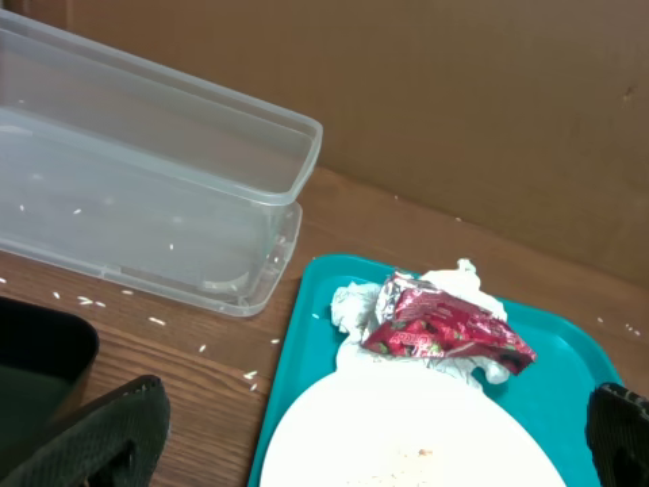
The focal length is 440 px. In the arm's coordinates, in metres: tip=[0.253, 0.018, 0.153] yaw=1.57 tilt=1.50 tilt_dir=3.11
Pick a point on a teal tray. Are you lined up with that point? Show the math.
Teal tray: pixel (542, 397)
Going straight down, the gripper lands: below the image
Offset right in the image ≈ 0.204 m
Offset up in the image ≈ 0.185 m
Image right, in the arm's axes = (cos(yaw), sin(yaw)) = (cos(1.57), sin(1.57)) = (0.001, 1.000)
Image up, in the arm's axes = (-sin(yaw), cos(yaw)) = (-1.000, 0.001)
Move = offset right · image right + offset up · image up = 0.204 · (0.001, 1.000) + 0.185 · (-1.000, 0.001) = (-0.185, 0.204) m
Target = tip + move = (0.253, 0.018) + (-0.185, 0.204) = (0.068, 0.222) m
Length of the move = √((-0.185)² + 0.204²) = 0.275 m
Lined up (within 0.02 m)? 0.275 ≥ 0.02, so no
